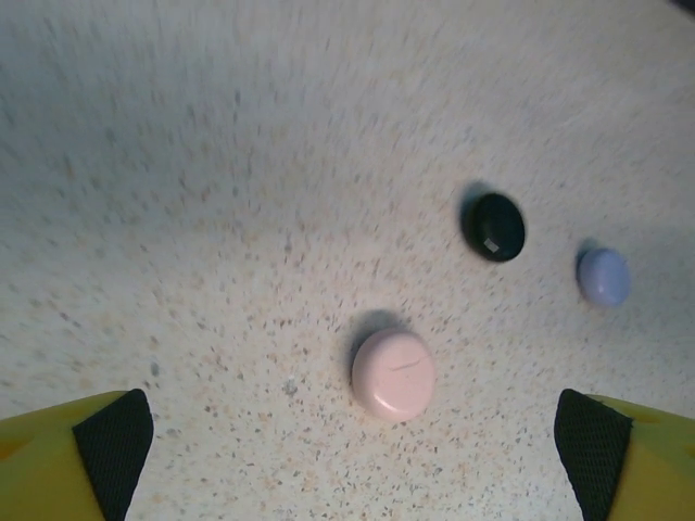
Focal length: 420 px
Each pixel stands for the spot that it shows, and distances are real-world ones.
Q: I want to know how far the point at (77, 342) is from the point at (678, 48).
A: 71 centimetres
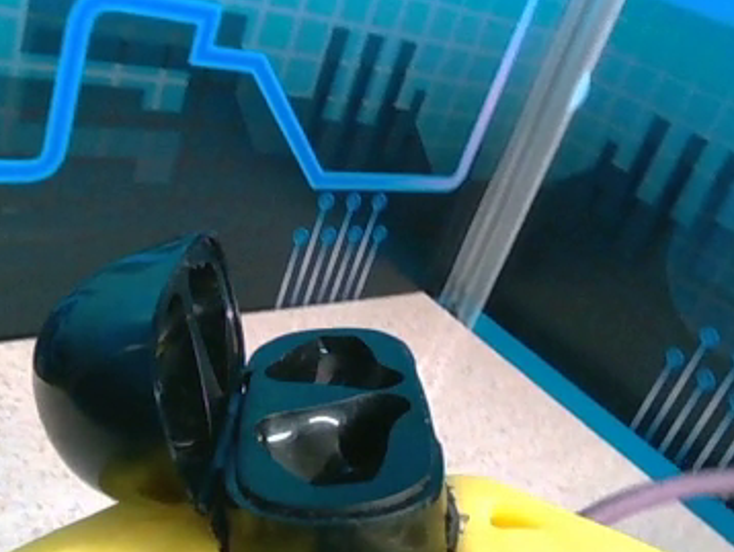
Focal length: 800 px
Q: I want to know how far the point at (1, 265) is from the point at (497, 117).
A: 55 centimetres
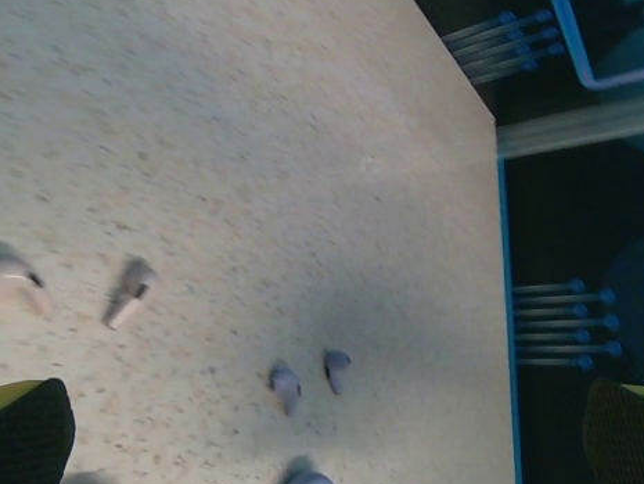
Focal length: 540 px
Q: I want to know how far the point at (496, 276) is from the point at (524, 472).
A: 28 centimetres
